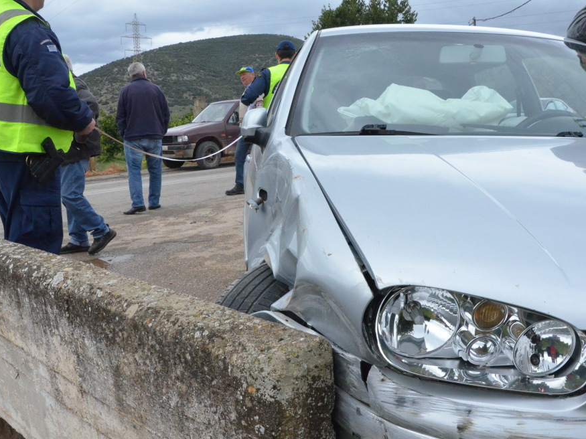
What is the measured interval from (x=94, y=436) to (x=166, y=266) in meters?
2.60

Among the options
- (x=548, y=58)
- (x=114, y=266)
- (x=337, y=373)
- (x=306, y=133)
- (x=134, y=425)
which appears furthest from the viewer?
(x=114, y=266)

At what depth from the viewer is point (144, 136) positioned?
747 centimetres

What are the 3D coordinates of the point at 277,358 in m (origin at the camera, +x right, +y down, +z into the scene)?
(-0.04, 0.31, 1.37)

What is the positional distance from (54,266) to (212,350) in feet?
3.62

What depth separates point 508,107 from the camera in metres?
2.51

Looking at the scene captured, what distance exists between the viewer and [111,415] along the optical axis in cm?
206

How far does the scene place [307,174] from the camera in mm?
1781

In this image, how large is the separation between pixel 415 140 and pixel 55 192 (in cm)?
230

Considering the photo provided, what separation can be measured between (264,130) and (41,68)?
1423mm

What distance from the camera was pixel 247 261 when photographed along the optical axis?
112 inches

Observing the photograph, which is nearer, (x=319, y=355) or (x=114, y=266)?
(x=319, y=355)

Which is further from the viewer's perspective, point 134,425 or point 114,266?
point 114,266

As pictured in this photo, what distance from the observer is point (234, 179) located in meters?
10.9

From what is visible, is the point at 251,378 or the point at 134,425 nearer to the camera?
the point at 251,378

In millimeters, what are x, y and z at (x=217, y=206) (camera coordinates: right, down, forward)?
(-948, -165, 7626)

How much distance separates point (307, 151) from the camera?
203cm

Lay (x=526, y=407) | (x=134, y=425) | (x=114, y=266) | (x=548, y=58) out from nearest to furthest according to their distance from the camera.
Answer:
(x=526, y=407) → (x=134, y=425) → (x=548, y=58) → (x=114, y=266)

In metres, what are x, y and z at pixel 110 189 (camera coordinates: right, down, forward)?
(-3.27, -0.55, 10.74)

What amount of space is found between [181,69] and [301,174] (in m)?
80.4

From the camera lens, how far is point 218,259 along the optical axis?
193 inches

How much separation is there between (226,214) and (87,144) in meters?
2.31

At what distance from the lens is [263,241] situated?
2.26m
